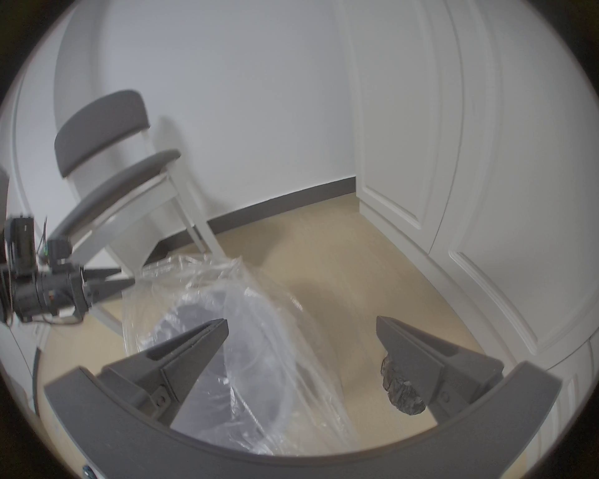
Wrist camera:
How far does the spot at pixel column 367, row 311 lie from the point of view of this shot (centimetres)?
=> About 37.5 centimetres from the camera.
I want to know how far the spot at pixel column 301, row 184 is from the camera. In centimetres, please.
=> 79.4 centimetres.
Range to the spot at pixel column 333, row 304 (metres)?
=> I'd say 0.415 metres.
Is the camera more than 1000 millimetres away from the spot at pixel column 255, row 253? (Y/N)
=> N
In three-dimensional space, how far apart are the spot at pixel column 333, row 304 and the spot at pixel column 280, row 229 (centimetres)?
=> Around 43.3 centimetres, point to point.
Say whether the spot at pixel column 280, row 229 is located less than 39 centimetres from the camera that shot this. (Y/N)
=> N
